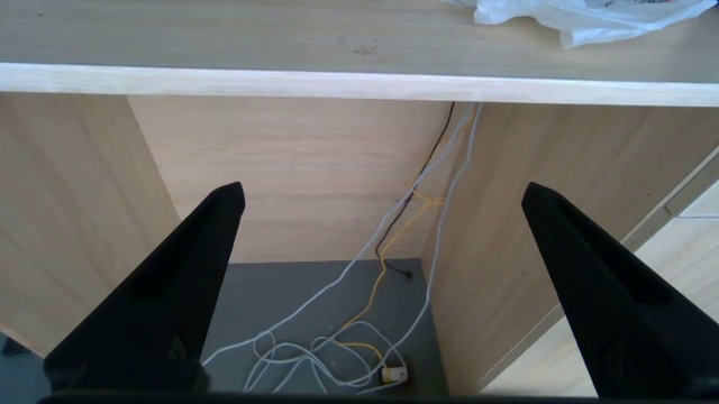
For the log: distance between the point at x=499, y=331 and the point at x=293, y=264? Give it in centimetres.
67.8 cm
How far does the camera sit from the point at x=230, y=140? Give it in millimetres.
856 mm
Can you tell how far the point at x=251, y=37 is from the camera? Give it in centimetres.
24.8 cm
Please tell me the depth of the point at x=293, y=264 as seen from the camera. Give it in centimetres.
120.2 cm
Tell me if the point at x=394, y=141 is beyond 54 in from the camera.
No
